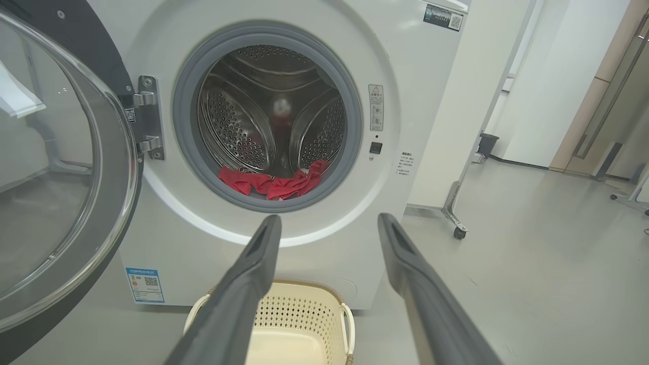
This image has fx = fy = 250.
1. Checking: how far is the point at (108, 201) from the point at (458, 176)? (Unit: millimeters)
1304
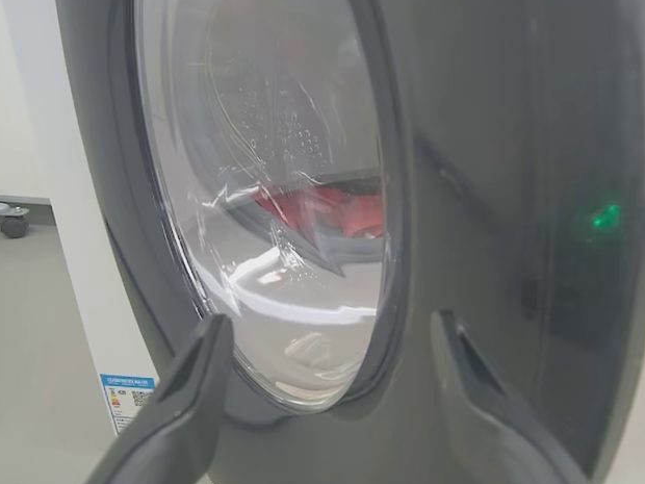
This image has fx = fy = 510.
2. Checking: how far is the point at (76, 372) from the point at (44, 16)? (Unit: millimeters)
533
